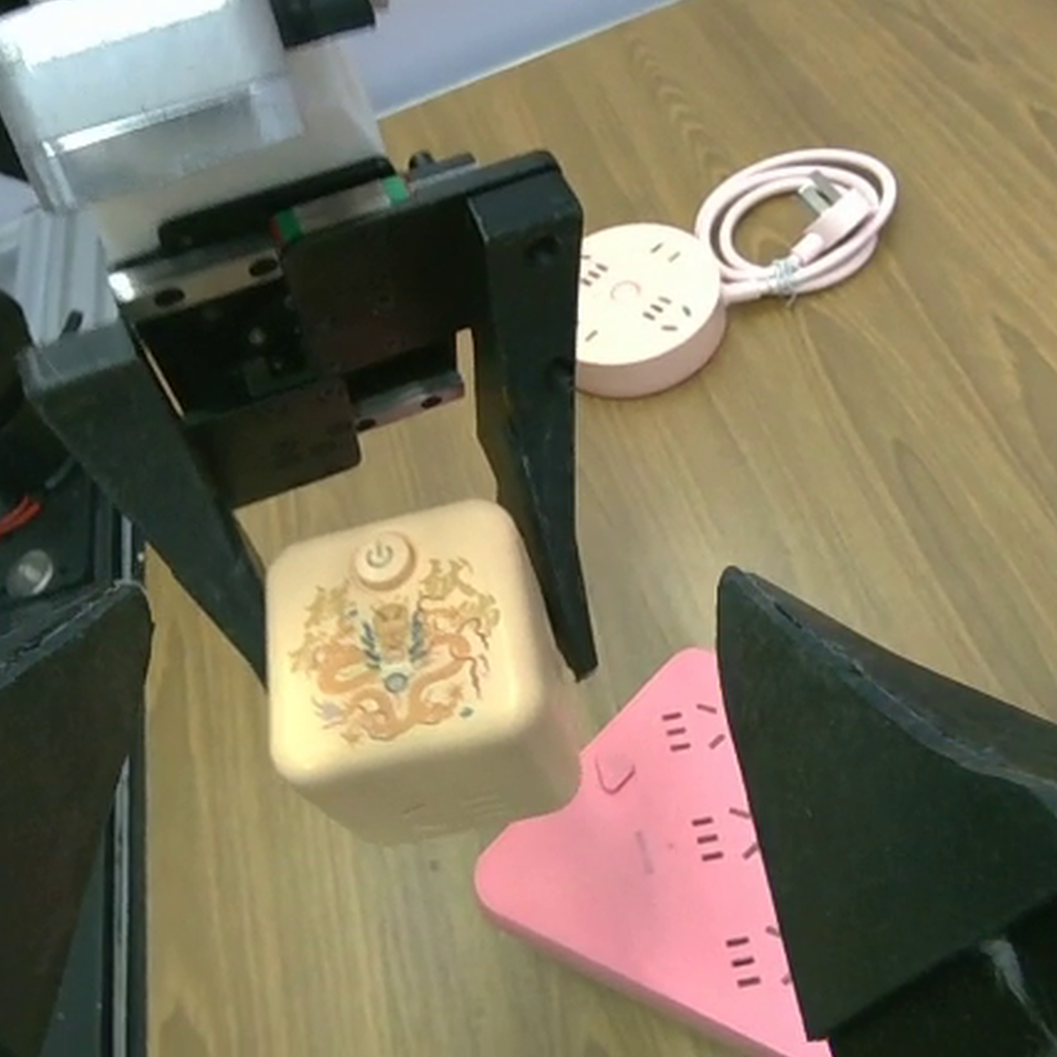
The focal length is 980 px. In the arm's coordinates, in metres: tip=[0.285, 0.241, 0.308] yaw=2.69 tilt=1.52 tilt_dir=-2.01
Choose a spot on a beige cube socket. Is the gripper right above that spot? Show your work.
Beige cube socket: pixel (428, 720)
Where the gripper would land: (505, 728)
Gap right in the picture ≈ -0.014 m
Gap up in the picture ≈ 0.002 m
Picture right, in the arm's axes = (cos(yaw), sin(yaw)) = (cos(2.69), sin(2.69)) = (-0.900, 0.436)
Picture up, in the arm's axes = (-sin(yaw), cos(yaw)) = (-0.436, -0.900)
Move = gap right × picture right + gap up × picture up = -0.014 × (-0.900, 0.436) + 0.002 × (-0.436, -0.900) = (0.012, -0.008) m
New position = tip + move = (0.285, 0.241) + (0.012, -0.008) = (0.297, 0.233) m
Distance to move = √(0.012² + (-0.008)²) = 0.014 m
Lined up (within 0.02 m)? 0.014 < 0.02, so yes
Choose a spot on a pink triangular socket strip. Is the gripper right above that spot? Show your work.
Pink triangular socket strip: pixel (638, 887)
Where the gripper would land: (505, 728)
Gap right in the picture ≈ 0.005 m
Gap up in the picture ≈ 0.018 m (measured parallel to the ground, though from here the point appears below the landing spot)
Picture right, in the arm's axes = (cos(yaw), sin(yaw)) = (cos(2.69), sin(2.69)) = (-0.900, 0.436)
Picture up, in the arm's axes = (-sin(yaw), cos(yaw)) = (-0.436, -0.900)
Move = gap right × picture right + gap up × picture up = 0.005 × (-0.900, 0.436) + 0.018 × (-0.436, -0.900) = (-0.012, -0.014) m
New position = tip + move = (0.285, 0.241) + (-0.012, -0.014) = (0.273, 0.227) m
Distance to move = √((-0.012)² + (-0.014)²) = 0.018 m
Lined up (within 0.02 m)? 0.018 < 0.02, so yes
